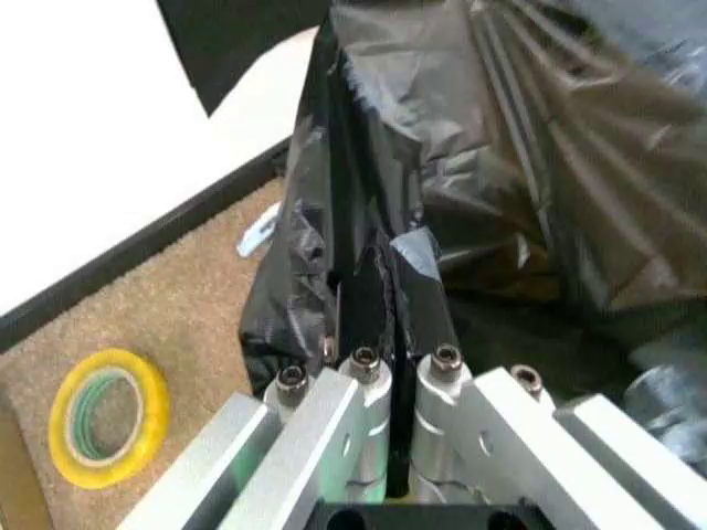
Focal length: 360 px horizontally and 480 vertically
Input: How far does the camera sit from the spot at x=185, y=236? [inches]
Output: Close to 21 in.
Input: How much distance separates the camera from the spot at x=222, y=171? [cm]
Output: Approximately 50 cm.
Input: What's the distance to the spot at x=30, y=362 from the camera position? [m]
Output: Its depth is about 0.46 m.
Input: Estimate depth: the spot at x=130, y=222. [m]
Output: Around 0.45 m.
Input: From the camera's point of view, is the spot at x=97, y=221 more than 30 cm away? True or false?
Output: true
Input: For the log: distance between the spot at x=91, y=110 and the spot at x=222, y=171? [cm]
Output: 18 cm
